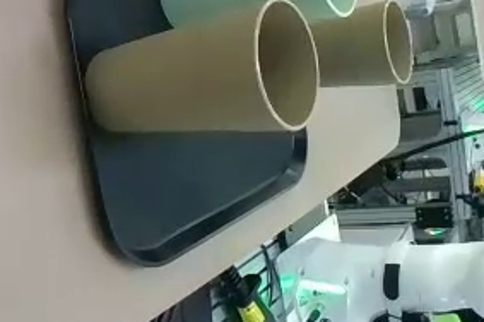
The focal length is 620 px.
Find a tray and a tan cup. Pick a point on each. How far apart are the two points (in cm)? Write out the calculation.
Tray: at (168, 189), depth ≈ 53.0 cm
Tan cup: at (242, 69), depth ≈ 36.8 cm
Difference in the image plane ≈ 11.2 cm
Depth difference = 53.0 - 36.8 = 16.2 cm
Distance = sqrt(difference in the image plane^2 + depth difference^2) = sqrt(11.2^2 + 16.2^2) = 19.7 cm
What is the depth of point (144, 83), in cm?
41.7
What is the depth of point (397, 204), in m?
2.672
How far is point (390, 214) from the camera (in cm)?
252.7
